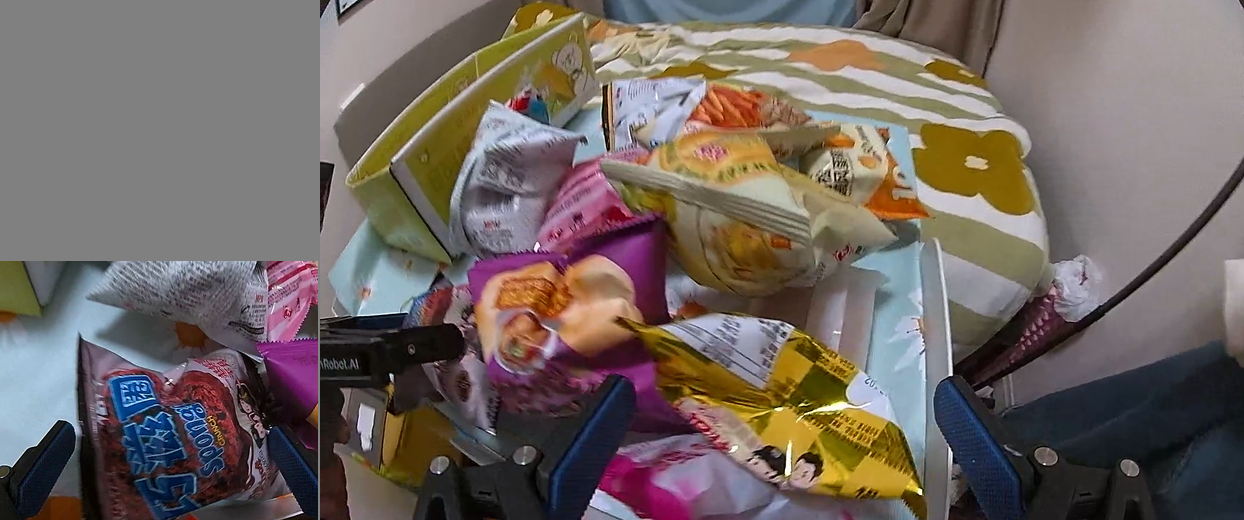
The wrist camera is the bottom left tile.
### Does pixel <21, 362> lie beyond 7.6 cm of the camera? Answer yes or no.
Yes.

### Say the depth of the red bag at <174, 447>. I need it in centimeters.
9.0 cm.

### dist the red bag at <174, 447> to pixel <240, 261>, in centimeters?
8.0 cm.

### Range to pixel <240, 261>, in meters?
0.080 m.

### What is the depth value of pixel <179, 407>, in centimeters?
9.7 cm.

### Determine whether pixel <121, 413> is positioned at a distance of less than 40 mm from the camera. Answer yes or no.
No.

